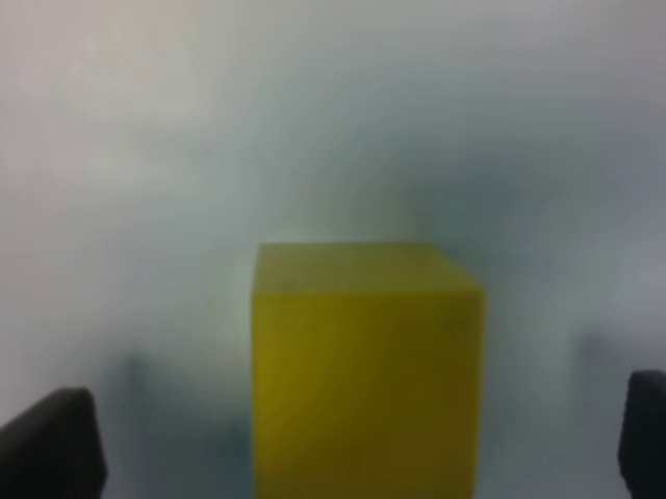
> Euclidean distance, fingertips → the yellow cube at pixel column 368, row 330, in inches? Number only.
0.7
